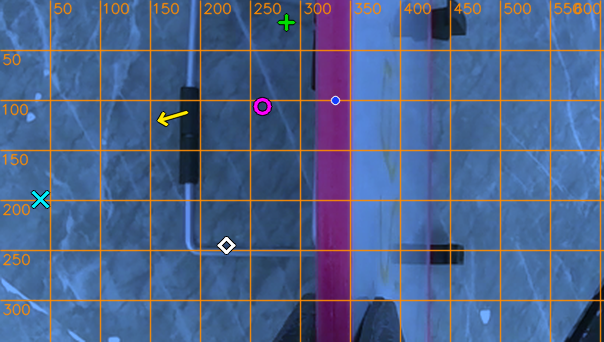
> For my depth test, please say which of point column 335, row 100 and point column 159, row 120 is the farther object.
point column 159, row 120
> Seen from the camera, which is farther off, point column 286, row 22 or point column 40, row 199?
Point column 286, row 22.
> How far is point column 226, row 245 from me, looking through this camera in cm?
Its depth is about 36.6 centimeters.
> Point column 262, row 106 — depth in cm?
38.2 centimeters, roughly.
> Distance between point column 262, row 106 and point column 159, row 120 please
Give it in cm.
Best guess: 5.9 centimeters.
